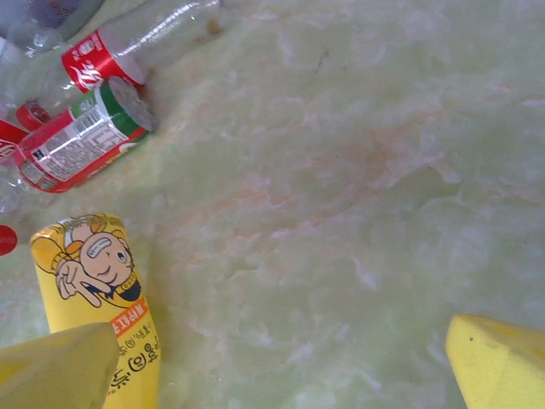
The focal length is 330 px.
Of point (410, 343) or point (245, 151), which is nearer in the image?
point (410, 343)

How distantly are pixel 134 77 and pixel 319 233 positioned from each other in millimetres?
239

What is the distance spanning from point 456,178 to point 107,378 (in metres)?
0.237

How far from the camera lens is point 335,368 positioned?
22.8 cm

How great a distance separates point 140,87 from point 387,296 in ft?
1.011

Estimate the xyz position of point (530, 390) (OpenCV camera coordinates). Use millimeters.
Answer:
(50, 37, 65)

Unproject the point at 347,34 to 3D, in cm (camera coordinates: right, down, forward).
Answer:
(6.5, -15.1, 29.2)

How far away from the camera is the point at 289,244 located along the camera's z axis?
0.261 metres

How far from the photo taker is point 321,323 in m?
0.239

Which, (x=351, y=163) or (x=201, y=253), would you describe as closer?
(x=351, y=163)

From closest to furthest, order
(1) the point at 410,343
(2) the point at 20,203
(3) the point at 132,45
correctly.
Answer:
(1) the point at 410,343 → (3) the point at 132,45 → (2) the point at 20,203

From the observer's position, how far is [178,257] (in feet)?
0.947

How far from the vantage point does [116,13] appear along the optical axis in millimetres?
401

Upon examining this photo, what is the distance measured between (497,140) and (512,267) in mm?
89

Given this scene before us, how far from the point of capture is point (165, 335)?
0.899ft

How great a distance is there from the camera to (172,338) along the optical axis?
27.1 cm

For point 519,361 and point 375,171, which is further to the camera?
point 375,171

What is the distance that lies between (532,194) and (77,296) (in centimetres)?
31.5

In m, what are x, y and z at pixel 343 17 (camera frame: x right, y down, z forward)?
(0.062, -0.170, 0.298)

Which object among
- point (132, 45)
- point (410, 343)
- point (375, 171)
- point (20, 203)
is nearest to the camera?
point (410, 343)

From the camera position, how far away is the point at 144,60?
1.174ft

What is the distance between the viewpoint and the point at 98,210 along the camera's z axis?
13.02 inches

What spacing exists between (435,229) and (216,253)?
170 mm
